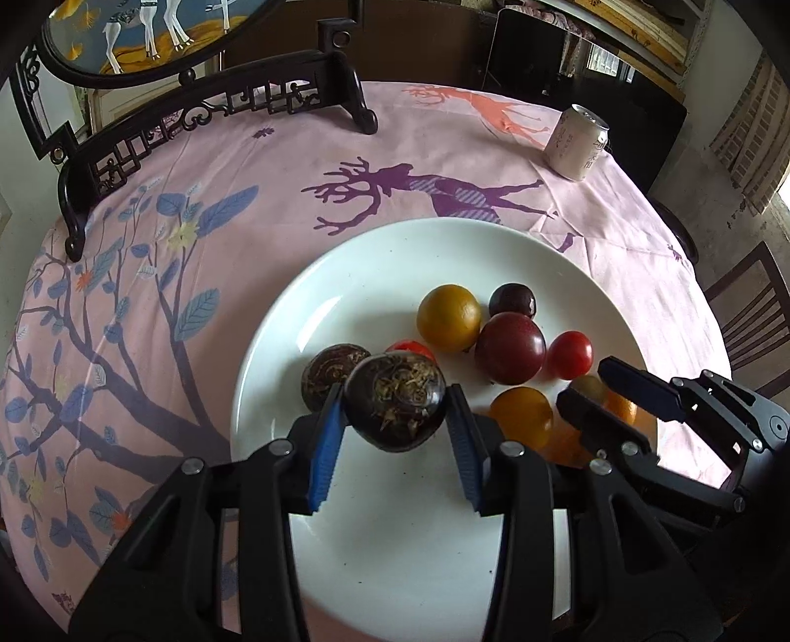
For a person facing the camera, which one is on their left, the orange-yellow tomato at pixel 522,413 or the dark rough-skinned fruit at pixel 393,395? the orange-yellow tomato
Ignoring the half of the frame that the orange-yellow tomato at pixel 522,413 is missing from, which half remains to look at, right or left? right
